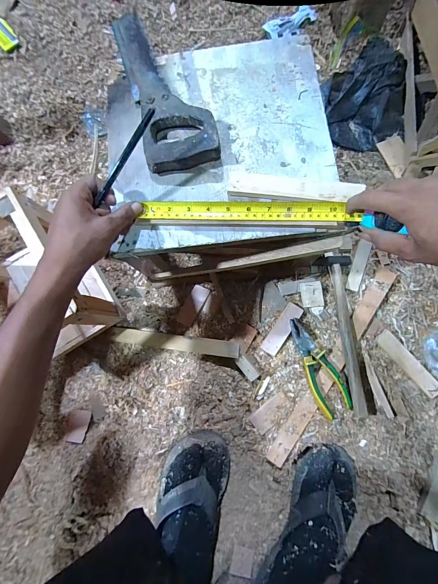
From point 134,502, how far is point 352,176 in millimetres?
756

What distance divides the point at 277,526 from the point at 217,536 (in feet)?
0.337

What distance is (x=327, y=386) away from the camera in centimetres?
47.9

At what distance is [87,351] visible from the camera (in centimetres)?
53.4

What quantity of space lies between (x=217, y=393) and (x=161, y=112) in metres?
0.448

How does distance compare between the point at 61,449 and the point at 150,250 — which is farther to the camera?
the point at 61,449

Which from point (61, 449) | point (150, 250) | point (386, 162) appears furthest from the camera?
point (386, 162)

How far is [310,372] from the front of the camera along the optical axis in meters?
0.471

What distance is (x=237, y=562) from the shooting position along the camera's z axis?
1.411 feet

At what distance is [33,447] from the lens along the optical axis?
484mm

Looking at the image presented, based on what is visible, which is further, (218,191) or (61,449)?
(61,449)

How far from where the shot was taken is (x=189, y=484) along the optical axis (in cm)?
44.2

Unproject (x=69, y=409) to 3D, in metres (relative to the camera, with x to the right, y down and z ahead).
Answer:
(-0.277, 0.218, 0.507)

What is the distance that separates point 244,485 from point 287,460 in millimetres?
88

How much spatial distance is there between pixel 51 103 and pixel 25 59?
183 millimetres

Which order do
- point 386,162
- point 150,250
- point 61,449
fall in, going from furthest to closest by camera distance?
point 386,162
point 61,449
point 150,250

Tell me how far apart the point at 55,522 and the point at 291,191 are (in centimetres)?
62.4

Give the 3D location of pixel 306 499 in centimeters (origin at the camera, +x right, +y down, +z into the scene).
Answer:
(14.0, 33.3, 43.9)

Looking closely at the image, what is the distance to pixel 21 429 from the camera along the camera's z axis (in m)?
0.255

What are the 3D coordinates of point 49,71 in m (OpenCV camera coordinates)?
(-0.403, -0.525, 0.649)

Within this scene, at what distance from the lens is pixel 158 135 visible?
38.3cm

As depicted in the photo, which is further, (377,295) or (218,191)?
(377,295)

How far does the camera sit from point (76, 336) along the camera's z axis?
488mm
